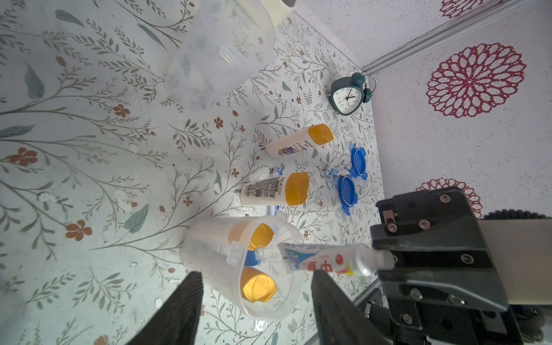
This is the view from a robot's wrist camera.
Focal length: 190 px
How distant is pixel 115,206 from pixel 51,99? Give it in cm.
11.2 centimeters.

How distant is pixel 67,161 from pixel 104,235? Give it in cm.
7.7 centimeters.

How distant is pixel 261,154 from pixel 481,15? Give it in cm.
79.4 centimeters.

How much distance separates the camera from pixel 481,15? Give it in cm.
56.9 centimeters.

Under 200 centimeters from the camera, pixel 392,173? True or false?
True.

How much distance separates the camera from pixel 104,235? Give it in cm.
19.9 centimeters.

